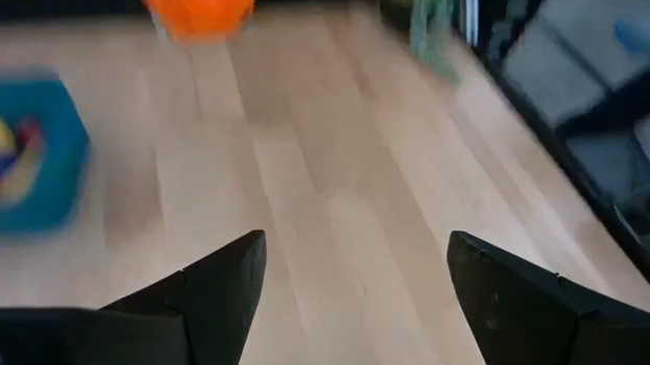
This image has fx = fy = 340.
How much farther away does the point at column 341, row 151 sit than the point at column 427, row 320, in centimetres?
From the viewpoint, the point at column 341, row 151 is farther than the point at column 427, row 320 by approximately 8 cm.
Compare the depth of the point at column 430, row 314 and the point at column 214, row 286; which is closer to the camera?
Of the point at column 430, row 314 and the point at column 214, row 286, the shallower in depth is the point at column 214, row 286.
The point at column 429, row 321 and the point at column 563, row 18: which of them is farther from the lens?
Between the point at column 429, row 321 and the point at column 563, row 18, the more distant from the lens is the point at column 563, row 18.
